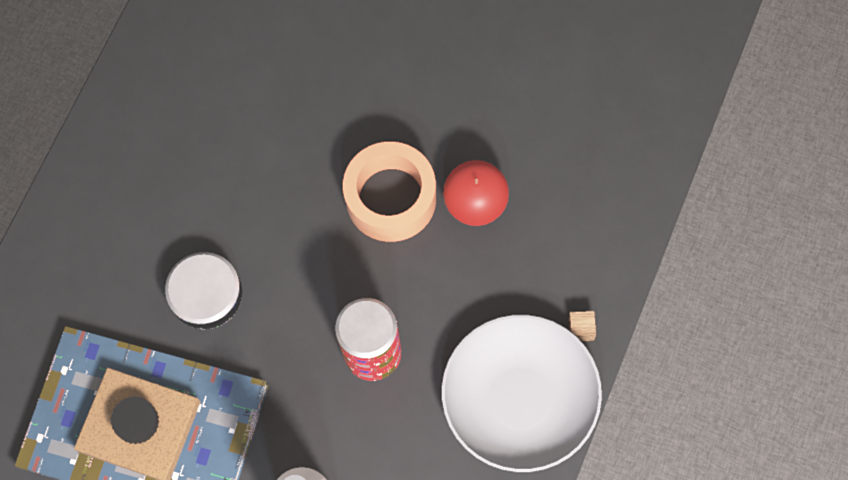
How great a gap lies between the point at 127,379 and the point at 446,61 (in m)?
0.542

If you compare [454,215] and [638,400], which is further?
[638,400]

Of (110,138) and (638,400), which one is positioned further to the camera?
(638,400)

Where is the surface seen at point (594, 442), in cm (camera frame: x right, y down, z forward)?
(29.5, 35.1, 255.0)

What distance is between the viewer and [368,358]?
157.4 cm

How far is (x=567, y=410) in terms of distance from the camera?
5.442ft

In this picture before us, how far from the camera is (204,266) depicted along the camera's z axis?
1.694 metres

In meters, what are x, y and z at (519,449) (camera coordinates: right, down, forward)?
(0.107, 0.234, 1.645)

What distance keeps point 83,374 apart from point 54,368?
0.035 m

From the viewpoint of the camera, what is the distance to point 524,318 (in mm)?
1658

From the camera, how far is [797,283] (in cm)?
262.7

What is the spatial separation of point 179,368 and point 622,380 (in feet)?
3.638

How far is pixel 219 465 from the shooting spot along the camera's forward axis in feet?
5.371

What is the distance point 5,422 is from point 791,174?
156.5 centimetres

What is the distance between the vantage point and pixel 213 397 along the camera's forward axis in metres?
1.661

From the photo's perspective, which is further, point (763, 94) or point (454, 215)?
point (763, 94)

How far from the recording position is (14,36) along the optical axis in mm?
2818
